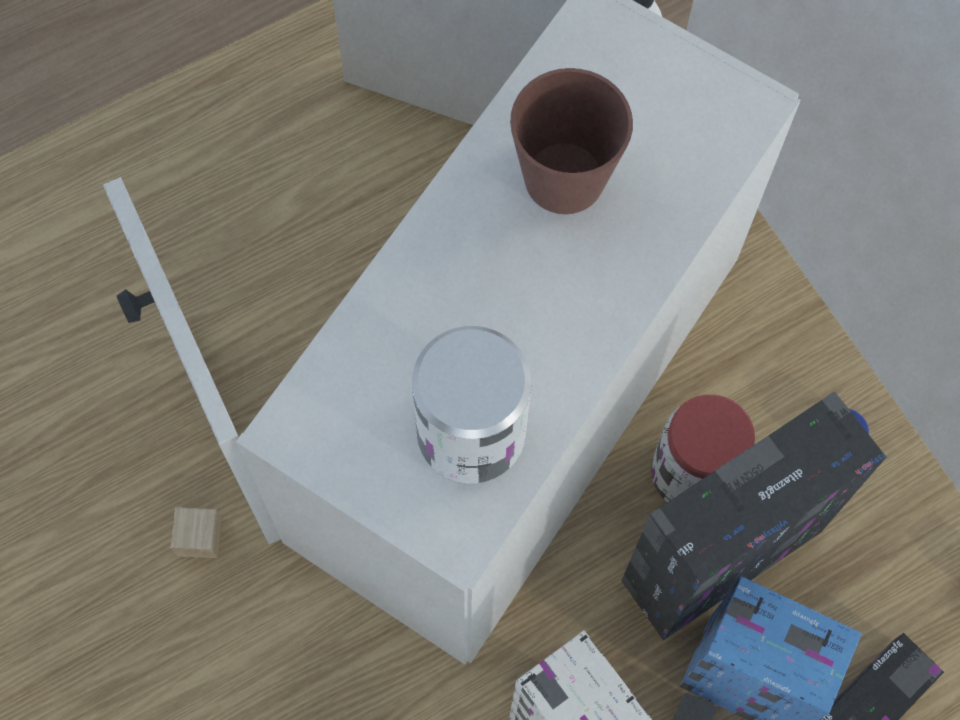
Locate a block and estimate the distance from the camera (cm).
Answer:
[196,532], 131.8 cm

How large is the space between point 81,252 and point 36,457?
19.6cm

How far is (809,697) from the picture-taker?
115.1 cm

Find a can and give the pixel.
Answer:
[471,403]

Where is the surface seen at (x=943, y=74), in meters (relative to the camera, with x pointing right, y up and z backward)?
(0.460, 0.283, -1.568)

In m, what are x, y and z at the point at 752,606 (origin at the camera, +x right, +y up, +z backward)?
(0.202, -0.183, -1.174)

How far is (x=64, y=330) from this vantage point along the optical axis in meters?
1.42

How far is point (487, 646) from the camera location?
4.335 ft

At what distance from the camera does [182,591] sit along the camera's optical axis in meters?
1.33

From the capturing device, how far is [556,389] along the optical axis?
109.0cm

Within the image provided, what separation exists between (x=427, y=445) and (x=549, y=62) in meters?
0.33

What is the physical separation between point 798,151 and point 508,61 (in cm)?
70.1

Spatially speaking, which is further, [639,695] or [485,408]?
[639,695]

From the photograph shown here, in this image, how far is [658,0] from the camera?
250.4 centimetres

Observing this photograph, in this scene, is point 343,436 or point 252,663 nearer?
point 343,436

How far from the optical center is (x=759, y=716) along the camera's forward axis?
4.158 feet

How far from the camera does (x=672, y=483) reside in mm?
1310

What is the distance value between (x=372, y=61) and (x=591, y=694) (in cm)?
64.1
